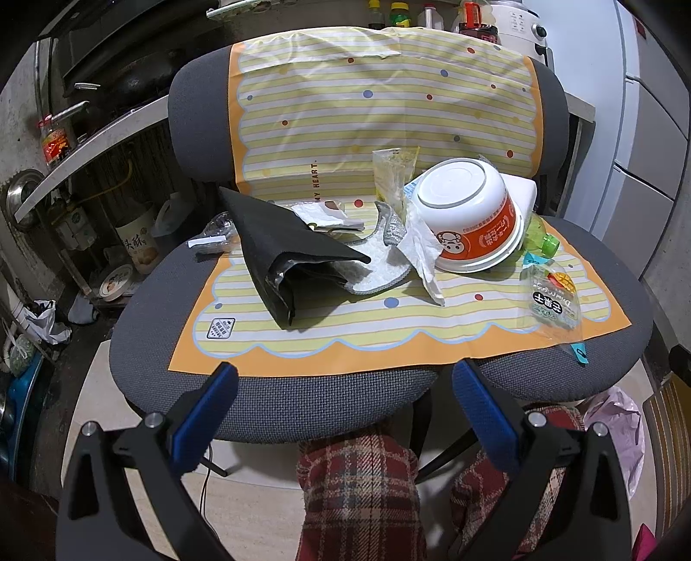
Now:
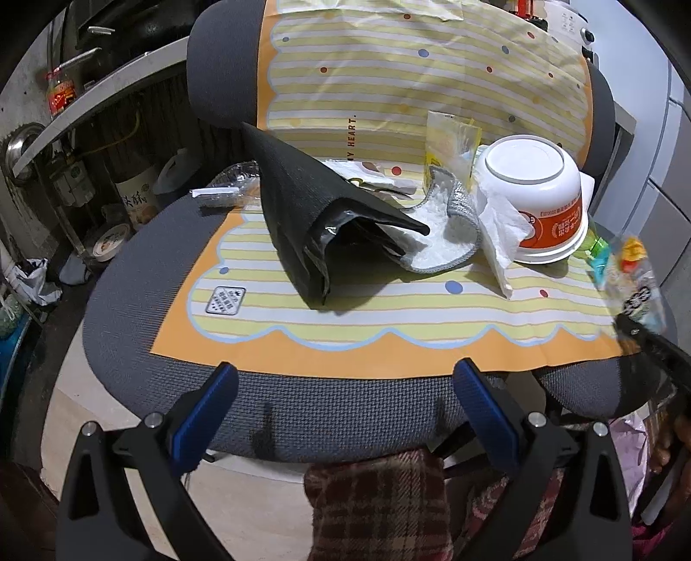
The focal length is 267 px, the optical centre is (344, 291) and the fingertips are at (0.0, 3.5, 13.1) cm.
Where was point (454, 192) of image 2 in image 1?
[389, 224]
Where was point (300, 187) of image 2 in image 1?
[257, 243]
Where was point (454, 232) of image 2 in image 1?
[395, 256]
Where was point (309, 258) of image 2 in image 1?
[273, 293]
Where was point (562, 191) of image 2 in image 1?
[482, 206]
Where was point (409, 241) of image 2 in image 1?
[358, 269]
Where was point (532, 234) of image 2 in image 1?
[461, 249]
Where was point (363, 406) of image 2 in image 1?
[318, 395]
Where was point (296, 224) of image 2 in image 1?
[259, 270]
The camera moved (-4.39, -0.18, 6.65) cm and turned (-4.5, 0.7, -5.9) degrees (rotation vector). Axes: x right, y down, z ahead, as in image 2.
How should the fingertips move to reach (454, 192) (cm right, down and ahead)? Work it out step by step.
In image 1: (389, 224)
Lens distortion: too large to triangulate
Estimated depth ≈ 21.1 cm
Right of the camera ≈ 9.7 cm
Down from the camera ≈ -8.8 cm
Offset = (right, down, depth) − fingertips = (9.7, -8.8, 21.1) − (0.0, 3.5, 13.1) = (9.7, -12.3, 8.0) cm
Would the fingertips close on that exact spot? no
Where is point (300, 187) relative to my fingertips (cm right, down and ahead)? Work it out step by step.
In image 1: (257, 243)
Lens distortion: small
With the camera's turn undone = (257, 243) rotated by (4.5, -0.7, 5.9) degrees = (258, 212)
Disparity in x = 258 − 300 = -42 px
Pixels from centre = 258 − 344 = -86 px
Depth = (focal length × move right − pixels from centre × move ahead) ÷ disparity = (267 × (-4.39) − (-86) × 6.65) ÷ (-42) = (-1172.13 − (-571.9)) ÷ (-42) = -600.23 ÷ (-42) = 14.3 cm
Right of the camera ≈ -2.5 cm
Down from the camera ≈ -5.9 cm
Offset = (right, down, depth) − fingertips = (-2.5, -5.9, 14.3) − (0.0, 3.5, 13.1) = (-2.5, -9.4, 1.2) cm
Would the fingertips close on that exact spot? no
